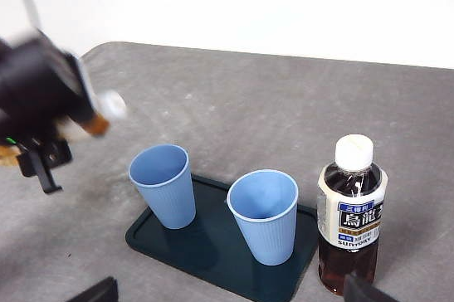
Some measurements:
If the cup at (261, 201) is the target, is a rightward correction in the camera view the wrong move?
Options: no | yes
no
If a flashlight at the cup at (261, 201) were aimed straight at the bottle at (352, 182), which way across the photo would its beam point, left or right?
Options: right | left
right
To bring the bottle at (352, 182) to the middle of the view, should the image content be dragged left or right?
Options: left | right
left
